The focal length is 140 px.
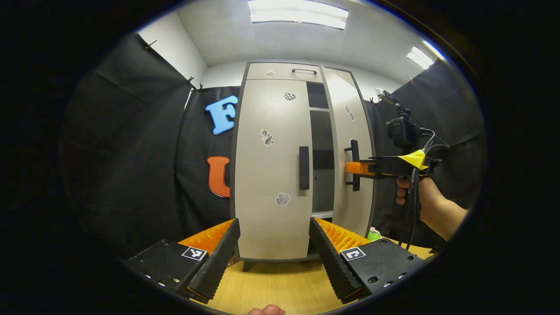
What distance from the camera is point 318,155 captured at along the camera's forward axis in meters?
0.754

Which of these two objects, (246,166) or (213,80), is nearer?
(246,166)

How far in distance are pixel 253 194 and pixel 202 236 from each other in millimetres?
322

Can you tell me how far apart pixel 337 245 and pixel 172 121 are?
1.044 meters

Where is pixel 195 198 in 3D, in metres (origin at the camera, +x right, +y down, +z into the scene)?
(-0.561, 0.297, 0.784)

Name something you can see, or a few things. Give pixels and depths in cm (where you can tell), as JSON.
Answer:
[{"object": "pale shoe cabinet", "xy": [271, 175], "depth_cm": 42.2}, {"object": "wooden tabletop", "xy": [271, 285]}, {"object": "black handle", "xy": [303, 168], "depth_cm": 40.0}]

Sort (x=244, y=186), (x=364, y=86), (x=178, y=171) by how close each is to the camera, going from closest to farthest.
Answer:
1. (x=244, y=186)
2. (x=178, y=171)
3. (x=364, y=86)

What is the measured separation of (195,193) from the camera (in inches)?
31.09

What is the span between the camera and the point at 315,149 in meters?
0.758

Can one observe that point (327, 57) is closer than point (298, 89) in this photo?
No

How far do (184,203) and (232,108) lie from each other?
0.855m

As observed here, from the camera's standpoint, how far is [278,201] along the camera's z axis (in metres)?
0.412

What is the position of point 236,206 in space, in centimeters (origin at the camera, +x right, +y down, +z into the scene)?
(-13.3, 16.8, 40.0)

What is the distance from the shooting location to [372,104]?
1026 millimetres

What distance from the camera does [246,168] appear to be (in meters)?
0.418

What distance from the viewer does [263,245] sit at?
0.389 meters

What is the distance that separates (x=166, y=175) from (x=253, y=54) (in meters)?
1.961

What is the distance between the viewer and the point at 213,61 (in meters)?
1.414
